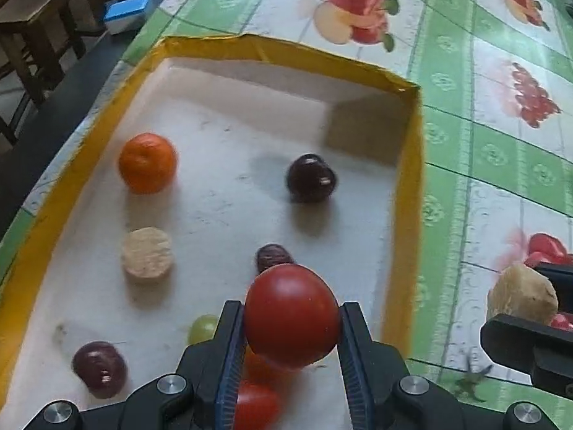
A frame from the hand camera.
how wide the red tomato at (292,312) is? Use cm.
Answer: 2.8
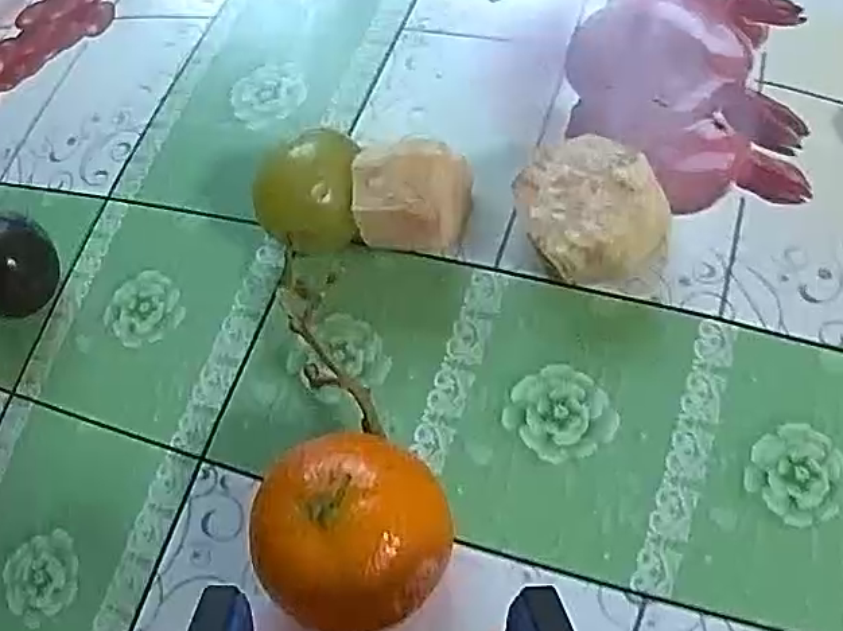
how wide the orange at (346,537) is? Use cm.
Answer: 3.5
